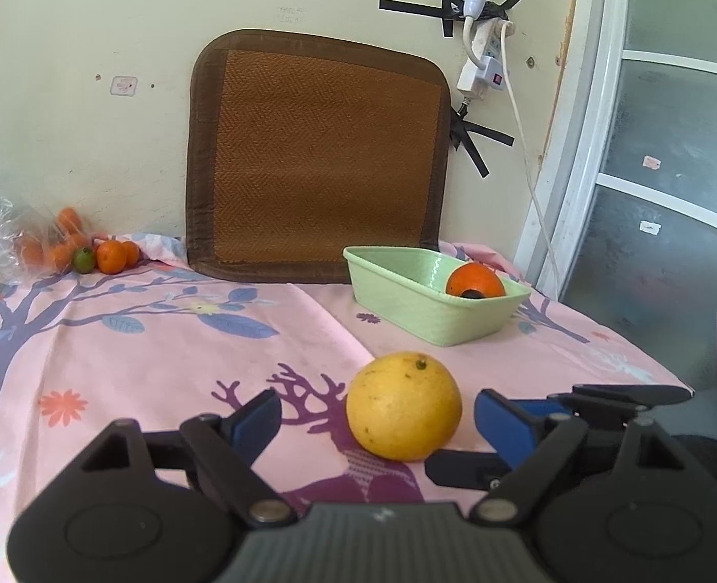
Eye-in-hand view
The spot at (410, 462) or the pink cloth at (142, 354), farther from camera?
the pink cloth at (142, 354)
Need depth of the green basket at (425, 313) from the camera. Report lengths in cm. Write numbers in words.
thirty-four centimetres
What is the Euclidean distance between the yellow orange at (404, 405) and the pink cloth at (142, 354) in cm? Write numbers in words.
eighteen centimetres
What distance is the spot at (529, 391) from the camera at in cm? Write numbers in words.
thirty centimetres
